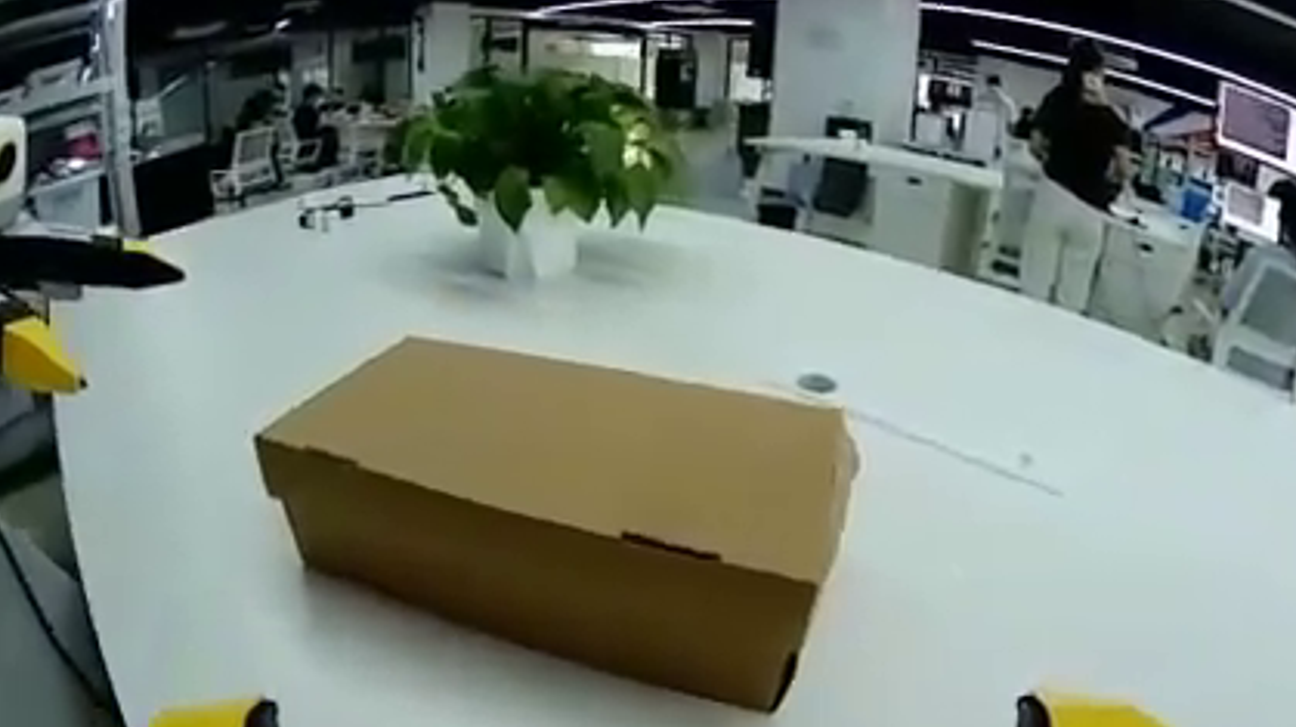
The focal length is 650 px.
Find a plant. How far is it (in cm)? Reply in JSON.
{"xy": [576, 140], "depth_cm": 74.3}
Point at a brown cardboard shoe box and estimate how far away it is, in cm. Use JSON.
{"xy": [626, 524], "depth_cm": 26.5}
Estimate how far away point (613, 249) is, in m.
1.00
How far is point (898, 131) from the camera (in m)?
5.11
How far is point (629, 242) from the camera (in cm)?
104.6
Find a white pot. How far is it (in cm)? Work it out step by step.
Pixel: (530, 255)
Edge pixels: (480, 240), (578, 234)
Apparent size = sqrt((578 - 480)**2 + (240 - 234)**2) = 98 px
True size ~ 13.6 cm
Depth = focal length * true size / apparent size = 650 * 13.6 / 98 = 90.2 cm
